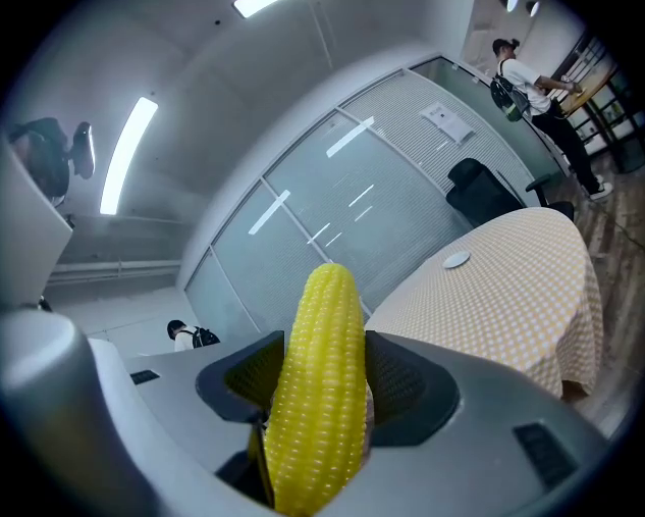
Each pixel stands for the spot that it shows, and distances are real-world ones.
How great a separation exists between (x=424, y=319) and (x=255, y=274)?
1.505m

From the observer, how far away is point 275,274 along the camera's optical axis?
1454 millimetres

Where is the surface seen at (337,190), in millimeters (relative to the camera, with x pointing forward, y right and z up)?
(1261, 132, 590)

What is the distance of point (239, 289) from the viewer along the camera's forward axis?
5.275 ft

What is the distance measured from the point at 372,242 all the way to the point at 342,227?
0.881 feet

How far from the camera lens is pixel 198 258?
185.3 cm

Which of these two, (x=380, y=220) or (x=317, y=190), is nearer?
(x=380, y=220)

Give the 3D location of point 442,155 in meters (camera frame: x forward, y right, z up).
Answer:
(0.977, 1.037, 0.885)

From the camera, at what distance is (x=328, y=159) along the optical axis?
1.277 meters

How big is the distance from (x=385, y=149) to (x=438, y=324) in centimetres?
138.7

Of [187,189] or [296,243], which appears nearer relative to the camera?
[296,243]

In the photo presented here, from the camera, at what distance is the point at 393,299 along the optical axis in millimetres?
876

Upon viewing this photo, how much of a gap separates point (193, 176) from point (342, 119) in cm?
211.4

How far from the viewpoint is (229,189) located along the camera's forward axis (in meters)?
1.631

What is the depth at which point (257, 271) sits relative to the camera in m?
1.522

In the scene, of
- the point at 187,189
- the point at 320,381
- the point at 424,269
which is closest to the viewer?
the point at 320,381

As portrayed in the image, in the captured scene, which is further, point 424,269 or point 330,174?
point 330,174

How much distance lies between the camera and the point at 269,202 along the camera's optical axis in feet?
4.799

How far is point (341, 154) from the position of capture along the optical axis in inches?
48.80

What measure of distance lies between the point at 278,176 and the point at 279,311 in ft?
4.457

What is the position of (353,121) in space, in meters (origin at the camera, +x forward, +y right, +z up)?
(1.194, 0.299, 1.332)

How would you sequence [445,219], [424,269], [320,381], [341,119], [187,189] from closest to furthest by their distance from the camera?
[320,381]
[424,269]
[445,219]
[341,119]
[187,189]

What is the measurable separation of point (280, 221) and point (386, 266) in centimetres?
103.2
